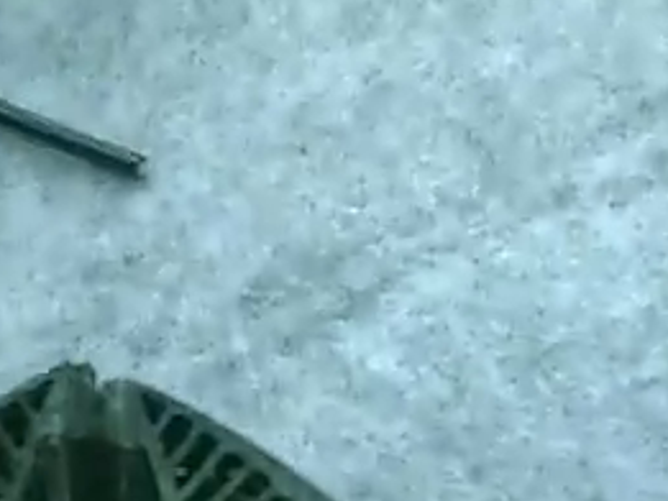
**The spot at <206, 54> vs the spot at <561, 417>: how much deeper into the scene is the first, in cm?**
Around 2.5 cm.

**how far is it the spot at <561, 417> to the spot at <556, 126>
(in cm)**
Around 4.2 cm.

**camera to the spot at <456, 430> distance pls
(in cm)**
Around 15.4 cm.

**Distance of the spot at <216, 364> relative to the spot at <497, 34>, in cm?**
Around 6.4 cm.

**Please determine how far apart the spot at <216, 100> and the spot at <206, 54> are. (in cm)**
Around 0.9 cm.

**i need the depth for the spot at <216, 100>
(in cm)**
Around 17.5 cm.

